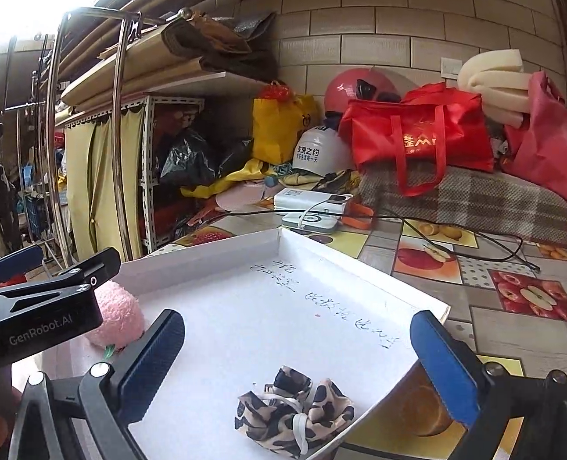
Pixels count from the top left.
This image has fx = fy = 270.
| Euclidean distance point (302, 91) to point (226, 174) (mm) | 473 |
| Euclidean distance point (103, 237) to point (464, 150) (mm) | 1499 |
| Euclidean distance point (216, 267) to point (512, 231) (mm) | 683 |
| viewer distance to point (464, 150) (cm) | 52 |
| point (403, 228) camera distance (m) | 0.50 |
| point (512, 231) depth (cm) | 50 |
